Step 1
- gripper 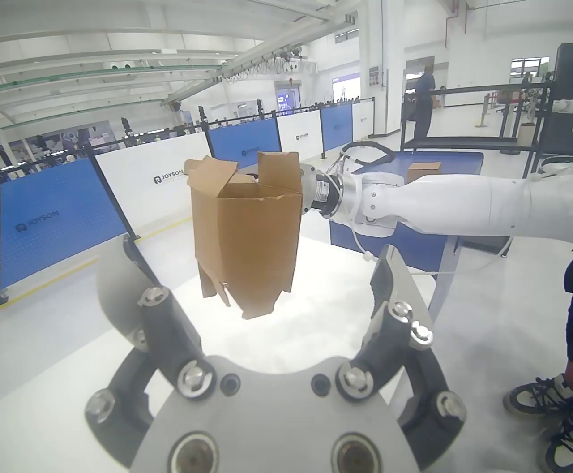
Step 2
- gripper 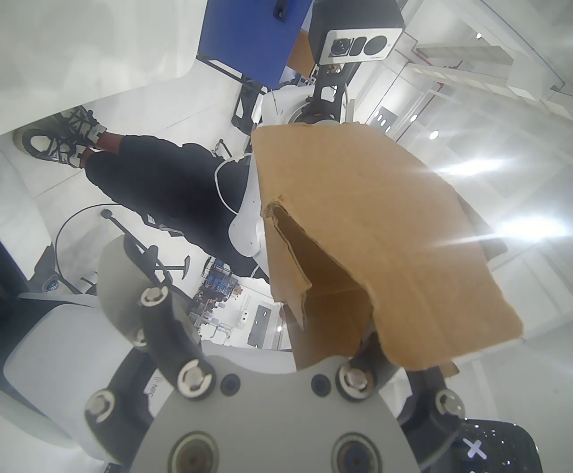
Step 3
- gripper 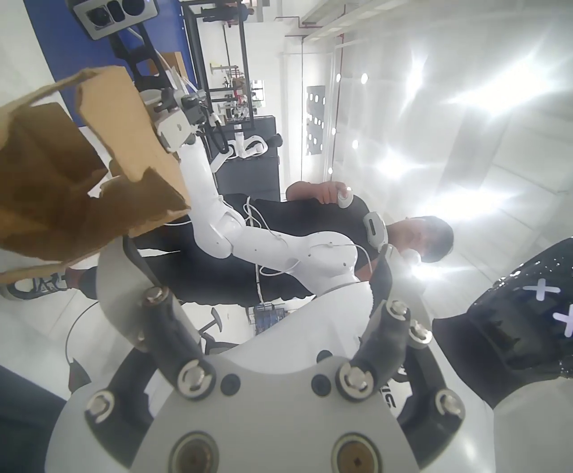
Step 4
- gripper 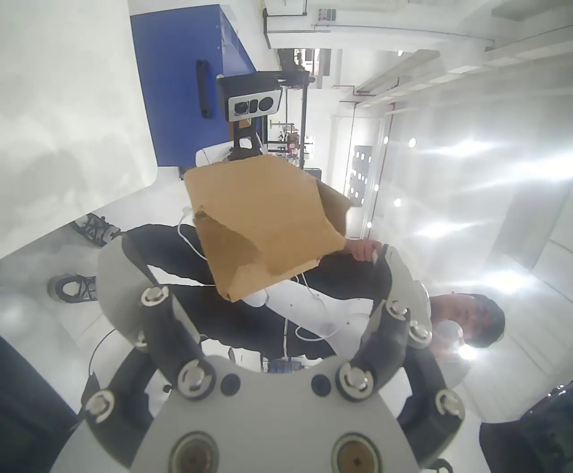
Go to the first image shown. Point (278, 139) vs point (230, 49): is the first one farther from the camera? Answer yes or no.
no
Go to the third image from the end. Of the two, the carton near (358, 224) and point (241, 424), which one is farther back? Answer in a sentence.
Ranking the carton near (358, 224) and point (241, 424) by depth, the farther comes out as the carton near (358, 224).
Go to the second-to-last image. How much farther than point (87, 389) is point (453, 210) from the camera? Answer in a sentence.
Along the viewing axis, point (453, 210) lies beyond point (87, 389) by 14.2 feet.
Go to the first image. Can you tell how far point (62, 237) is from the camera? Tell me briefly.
In camera coordinates, point (62, 237) has a depth of 7.6 feet.
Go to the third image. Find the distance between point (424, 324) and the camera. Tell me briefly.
The camera sees point (424, 324) at a depth of 0.3 feet.
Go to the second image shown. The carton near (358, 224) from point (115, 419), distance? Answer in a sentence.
A straight line from the carton near (358, 224) to point (115, 419) would be 0.3 feet long.
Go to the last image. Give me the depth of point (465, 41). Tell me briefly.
Measured from the camera, point (465, 41) is 12.1 feet away.
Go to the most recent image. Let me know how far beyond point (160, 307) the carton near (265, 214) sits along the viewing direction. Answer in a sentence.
Along the viewing axis, the carton near (265, 214) lies beyond point (160, 307) by 0.1 feet.
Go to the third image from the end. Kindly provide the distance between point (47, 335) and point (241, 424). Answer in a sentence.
Measured in 3D, the distance from point (47, 335) to point (241, 424) is 1.5 feet.
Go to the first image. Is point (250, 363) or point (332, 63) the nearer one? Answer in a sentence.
Of point (332, 63) and point (250, 363), the one nearer the lens is point (250, 363).
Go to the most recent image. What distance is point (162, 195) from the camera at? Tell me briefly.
The z-distance from the camera to point (162, 195) is 5.5 feet.
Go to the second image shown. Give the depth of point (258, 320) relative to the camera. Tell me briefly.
Point (258, 320) is at a depth of 17.1 feet.
